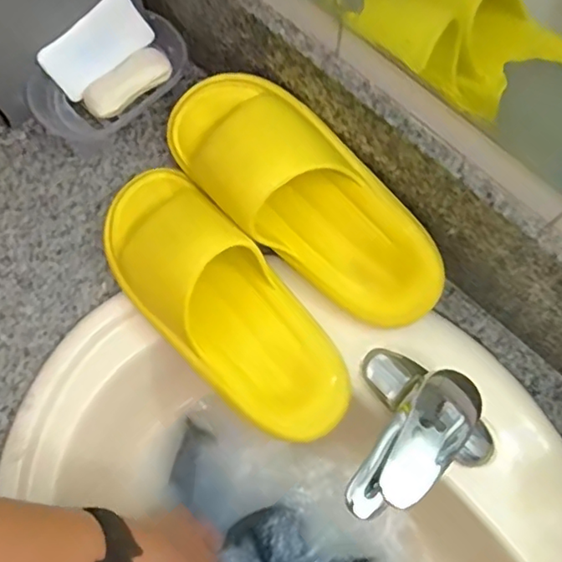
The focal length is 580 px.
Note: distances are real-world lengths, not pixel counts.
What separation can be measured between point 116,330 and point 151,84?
0.774 ft

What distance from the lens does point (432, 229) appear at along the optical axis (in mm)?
502

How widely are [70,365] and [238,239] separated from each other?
19.3cm

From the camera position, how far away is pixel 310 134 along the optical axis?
46.1 centimetres

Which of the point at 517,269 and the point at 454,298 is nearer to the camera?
the point at 517,269

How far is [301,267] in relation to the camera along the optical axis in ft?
1.603

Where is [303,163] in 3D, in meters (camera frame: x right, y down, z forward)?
(0.017, -0.089, 0.441)

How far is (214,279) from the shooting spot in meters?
0.467

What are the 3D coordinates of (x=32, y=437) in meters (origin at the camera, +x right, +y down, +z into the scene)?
(-0.208, 0.131, 0.486)

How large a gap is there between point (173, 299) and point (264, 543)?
0.278m

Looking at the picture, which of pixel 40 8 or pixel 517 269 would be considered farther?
pixel 40 8

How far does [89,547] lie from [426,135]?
1.200ft

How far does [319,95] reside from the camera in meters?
0.475

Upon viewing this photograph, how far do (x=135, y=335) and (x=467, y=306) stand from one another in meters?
0.307

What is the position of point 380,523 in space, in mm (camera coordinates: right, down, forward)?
(99, 240, 576)

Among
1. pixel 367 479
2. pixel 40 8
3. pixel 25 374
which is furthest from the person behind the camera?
pixel 40 8

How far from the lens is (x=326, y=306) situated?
1.701 ft

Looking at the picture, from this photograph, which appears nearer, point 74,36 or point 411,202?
point 411,202

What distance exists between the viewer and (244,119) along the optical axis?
0.472 m

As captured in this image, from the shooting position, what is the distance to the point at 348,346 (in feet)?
1.684

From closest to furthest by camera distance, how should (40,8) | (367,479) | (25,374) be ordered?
(367,479) < (25,374) < (40,8)

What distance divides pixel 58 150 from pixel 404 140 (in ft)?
1.154

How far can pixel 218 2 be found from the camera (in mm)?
483
